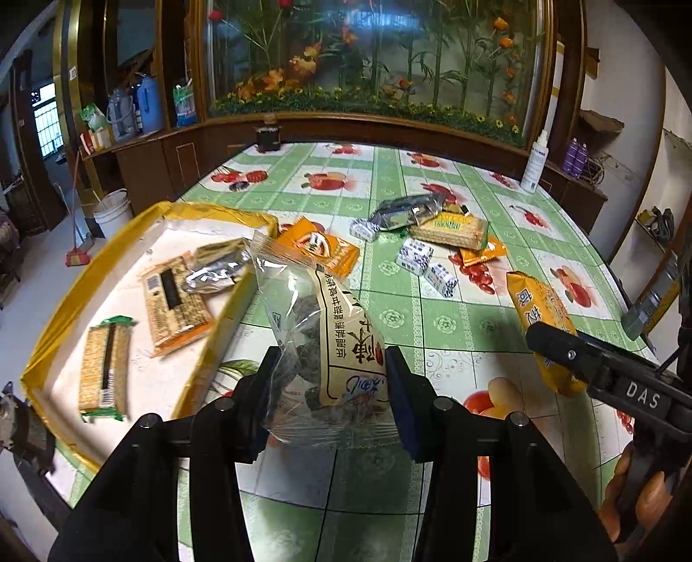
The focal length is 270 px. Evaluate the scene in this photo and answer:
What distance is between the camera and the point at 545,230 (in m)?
0.382

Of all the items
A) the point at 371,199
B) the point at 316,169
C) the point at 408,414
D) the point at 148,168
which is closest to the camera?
the point at 408,414

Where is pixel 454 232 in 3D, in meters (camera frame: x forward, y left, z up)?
(0.283, -0.141, 0.060)

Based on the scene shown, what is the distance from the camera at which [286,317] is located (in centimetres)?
10.5

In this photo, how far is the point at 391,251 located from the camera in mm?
304

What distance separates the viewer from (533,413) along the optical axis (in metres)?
0.159

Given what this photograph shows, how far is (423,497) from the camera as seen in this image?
0.126 metres

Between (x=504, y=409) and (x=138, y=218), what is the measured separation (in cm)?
43.5

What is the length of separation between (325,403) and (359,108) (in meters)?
1.353

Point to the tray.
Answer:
[56,333]

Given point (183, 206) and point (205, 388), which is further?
point (183, 206)

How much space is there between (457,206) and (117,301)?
19.14 inches

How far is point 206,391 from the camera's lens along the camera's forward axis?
0.565 feet

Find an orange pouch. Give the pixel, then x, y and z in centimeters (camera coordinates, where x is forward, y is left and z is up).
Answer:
(320, 249), at (27.0, 1.2, 3.5)

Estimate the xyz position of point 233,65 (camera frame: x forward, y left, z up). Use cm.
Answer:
(96.1, 51.6, 113.5)

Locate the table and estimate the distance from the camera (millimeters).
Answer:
(433,329), 226 millimeters

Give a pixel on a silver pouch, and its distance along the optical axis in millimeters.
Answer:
(216, 266), 231 millimeters

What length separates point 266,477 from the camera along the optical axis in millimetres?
135

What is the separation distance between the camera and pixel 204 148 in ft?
3.985

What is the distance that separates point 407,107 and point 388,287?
120.9 centimetres

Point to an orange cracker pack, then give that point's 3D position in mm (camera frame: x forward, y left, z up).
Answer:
[175,303], at (209, 140, -17)

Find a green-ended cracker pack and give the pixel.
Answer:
[105, 368]

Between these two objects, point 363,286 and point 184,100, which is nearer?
point 363,286
